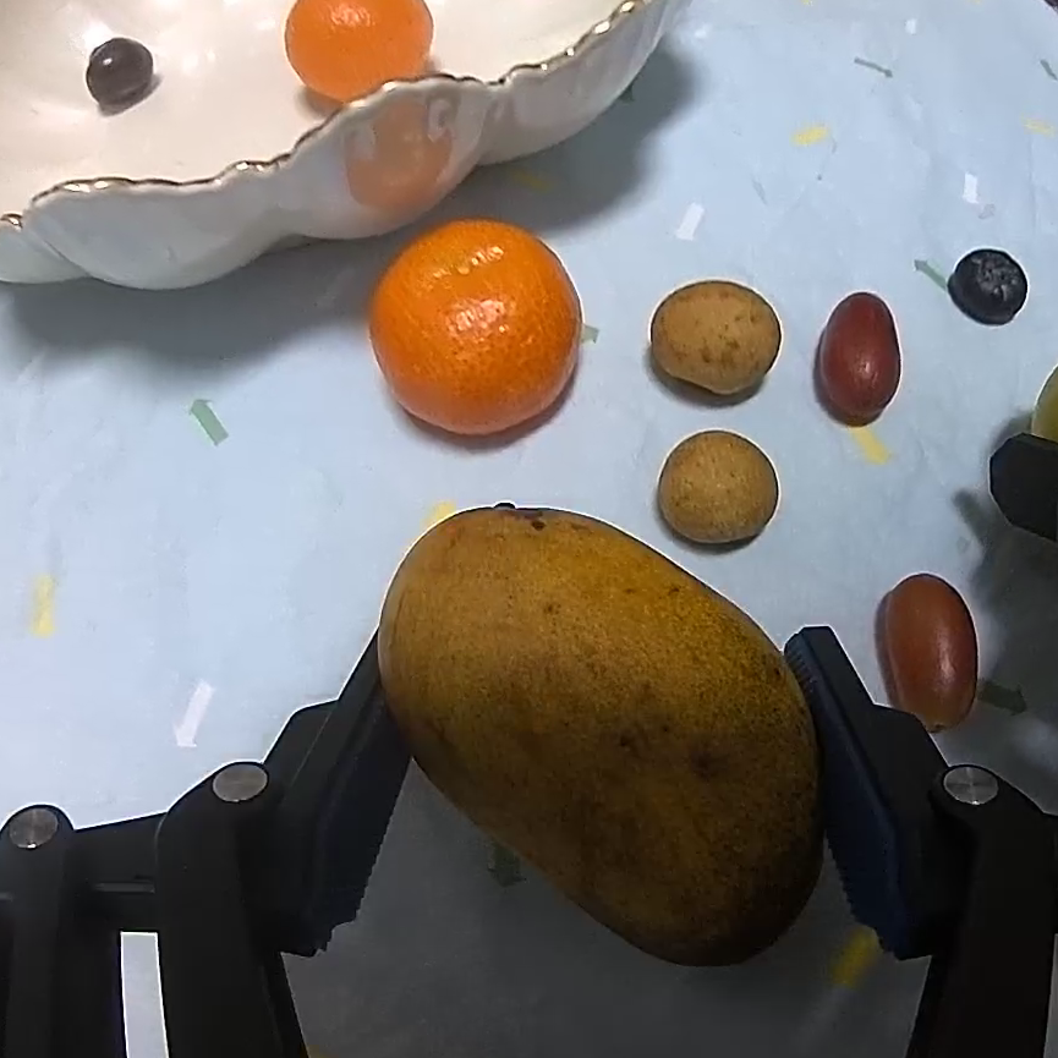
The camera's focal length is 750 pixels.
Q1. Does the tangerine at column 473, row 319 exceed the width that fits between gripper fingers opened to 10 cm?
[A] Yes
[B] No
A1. [B] No

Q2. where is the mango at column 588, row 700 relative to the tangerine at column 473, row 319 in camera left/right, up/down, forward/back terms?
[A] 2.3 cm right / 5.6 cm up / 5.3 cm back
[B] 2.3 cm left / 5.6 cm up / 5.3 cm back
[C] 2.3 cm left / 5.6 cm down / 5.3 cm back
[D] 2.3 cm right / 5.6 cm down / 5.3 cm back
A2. [D] 2.3 cm right / 5.6 cm down / 5.3 cm back

